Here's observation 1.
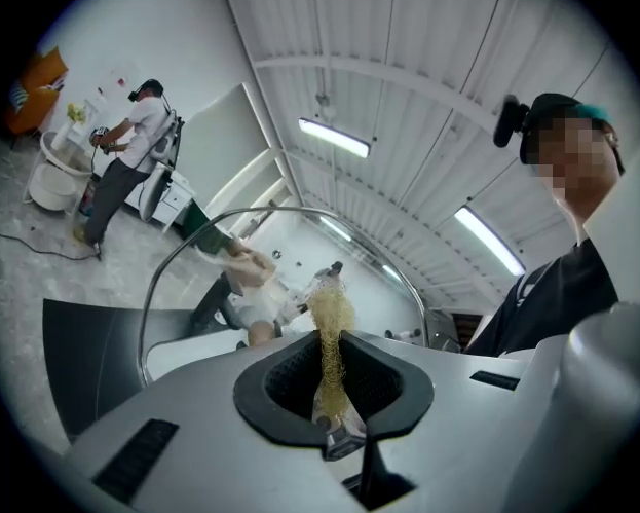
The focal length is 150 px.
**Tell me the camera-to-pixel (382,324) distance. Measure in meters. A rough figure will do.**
4.5 metres

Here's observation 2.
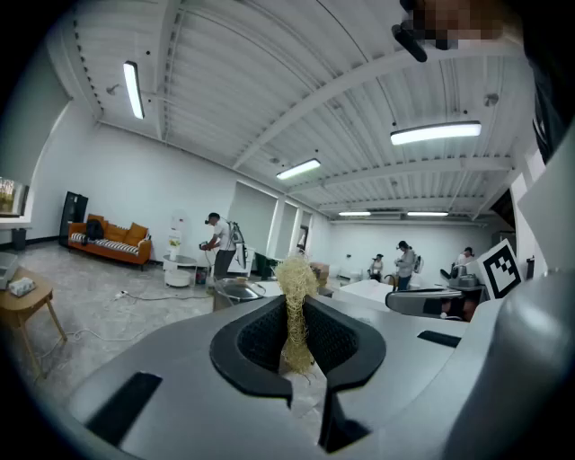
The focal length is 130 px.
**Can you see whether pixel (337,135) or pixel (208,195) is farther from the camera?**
Pixel (208,195)

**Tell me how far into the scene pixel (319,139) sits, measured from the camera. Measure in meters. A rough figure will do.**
2.1 metres

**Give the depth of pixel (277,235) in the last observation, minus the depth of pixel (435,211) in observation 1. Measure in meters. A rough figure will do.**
2.6 metres

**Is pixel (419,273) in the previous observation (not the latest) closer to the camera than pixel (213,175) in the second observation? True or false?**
False

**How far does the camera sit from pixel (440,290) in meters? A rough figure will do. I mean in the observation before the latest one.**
3.5 metres

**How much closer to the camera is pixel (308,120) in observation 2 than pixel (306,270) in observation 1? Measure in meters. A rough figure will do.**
3.3 metres

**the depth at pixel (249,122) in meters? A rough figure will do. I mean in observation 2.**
1.9 metres

